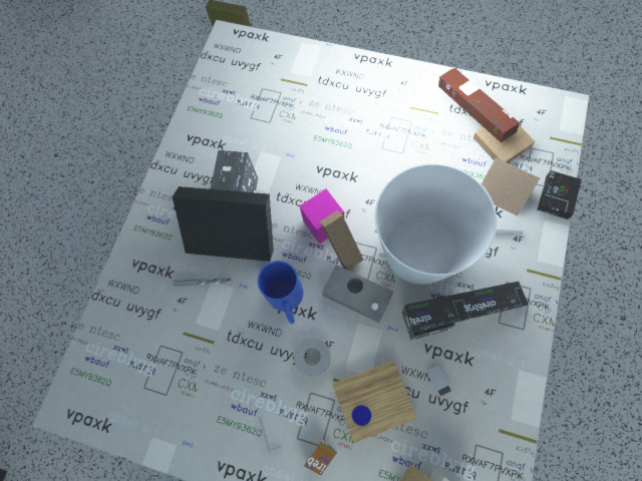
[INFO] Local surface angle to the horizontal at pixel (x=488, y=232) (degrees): 81°
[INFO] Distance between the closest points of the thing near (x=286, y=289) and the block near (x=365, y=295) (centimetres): 3.9 centimetres
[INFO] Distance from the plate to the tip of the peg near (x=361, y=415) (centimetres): 0.7 centimetres
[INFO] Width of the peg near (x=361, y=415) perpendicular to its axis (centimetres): 3.5 centimetres
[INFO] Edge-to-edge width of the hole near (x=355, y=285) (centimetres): 3.1 centimetres
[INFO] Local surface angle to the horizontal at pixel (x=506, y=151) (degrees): 0°
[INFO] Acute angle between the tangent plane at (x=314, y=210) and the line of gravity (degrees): 90°
